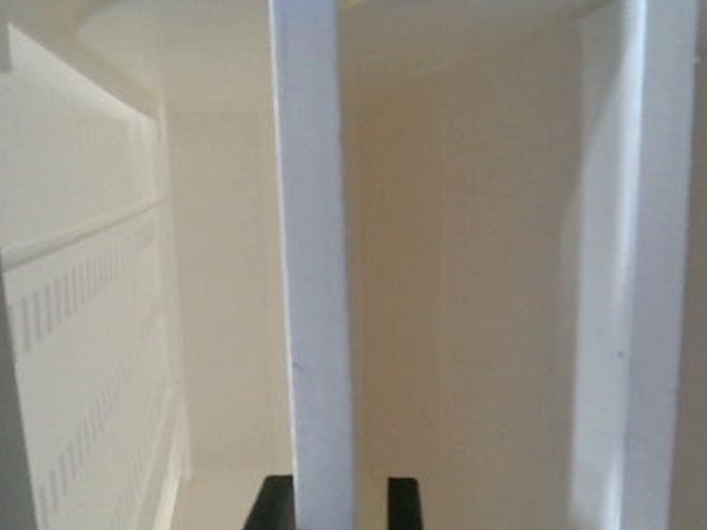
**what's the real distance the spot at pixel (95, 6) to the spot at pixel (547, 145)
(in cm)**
~11.3 cm

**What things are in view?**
Two whitish upright bars, cream-coloured inner surfaces, a pale panel with rows of slot-like marks, and two black gripper tips.

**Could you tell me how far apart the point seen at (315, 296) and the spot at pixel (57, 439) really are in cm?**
~10.9 cm

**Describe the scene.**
The camera looks into a pale, cream-coloured space that seems to be the inside of a cabinet, drawer or similar unit. Two whitish bars run up the picture, one near the middle and one on the right, and a panel on the left has rows of narrow slot-like marks. Two dark gripper tips show at the bottom edge.

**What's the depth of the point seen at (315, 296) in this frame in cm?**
~12.1 cm

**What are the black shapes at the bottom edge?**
They look like the tips of the gripper's fingers.

